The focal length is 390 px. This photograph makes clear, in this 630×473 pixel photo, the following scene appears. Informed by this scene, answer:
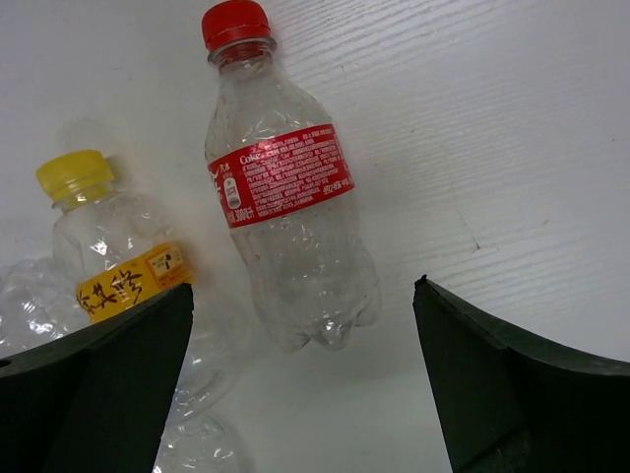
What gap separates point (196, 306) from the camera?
24.5 cm

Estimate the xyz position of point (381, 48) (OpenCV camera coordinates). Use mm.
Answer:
(32, -93, 190)

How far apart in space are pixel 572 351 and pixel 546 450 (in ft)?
0.081

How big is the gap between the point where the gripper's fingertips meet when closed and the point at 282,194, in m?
0.041

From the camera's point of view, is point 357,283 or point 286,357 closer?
point 357,283

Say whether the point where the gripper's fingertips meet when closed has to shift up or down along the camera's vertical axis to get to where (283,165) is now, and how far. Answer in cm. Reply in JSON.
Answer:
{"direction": "up", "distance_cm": 5.0}

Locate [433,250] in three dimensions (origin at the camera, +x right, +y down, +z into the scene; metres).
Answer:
(0.066, 0.006, 0.219)

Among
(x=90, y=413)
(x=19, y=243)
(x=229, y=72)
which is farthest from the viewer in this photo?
(x=19, y=243)

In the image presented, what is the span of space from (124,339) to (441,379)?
8.9cm

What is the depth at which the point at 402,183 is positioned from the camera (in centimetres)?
20.9

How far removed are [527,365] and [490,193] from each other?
0.154m

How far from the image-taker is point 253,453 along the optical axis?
0.278m

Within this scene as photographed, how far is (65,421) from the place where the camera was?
74 millimetres

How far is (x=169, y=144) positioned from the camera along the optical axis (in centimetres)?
21.4

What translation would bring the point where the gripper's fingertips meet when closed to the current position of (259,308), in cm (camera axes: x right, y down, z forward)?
(-2.3, 1.5, 4.1)

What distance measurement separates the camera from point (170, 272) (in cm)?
19.8

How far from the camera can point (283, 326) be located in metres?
0.185

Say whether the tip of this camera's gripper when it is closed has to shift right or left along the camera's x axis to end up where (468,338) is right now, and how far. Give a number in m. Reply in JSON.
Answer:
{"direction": "right", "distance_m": 0.042}

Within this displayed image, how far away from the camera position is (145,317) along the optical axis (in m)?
0.108

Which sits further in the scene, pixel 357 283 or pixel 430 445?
pixel 430 445

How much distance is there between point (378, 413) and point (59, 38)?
287mm

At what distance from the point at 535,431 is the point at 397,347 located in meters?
0.177

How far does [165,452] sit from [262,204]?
0.755ft

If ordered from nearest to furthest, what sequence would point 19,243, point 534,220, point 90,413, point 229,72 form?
1. point 90,413
2. point 229,72
3. point 534,220
4. point 19,243

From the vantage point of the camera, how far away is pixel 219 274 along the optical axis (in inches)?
9.29

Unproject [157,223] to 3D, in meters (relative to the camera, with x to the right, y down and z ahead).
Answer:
(-0.092, -0.009, 0.226)
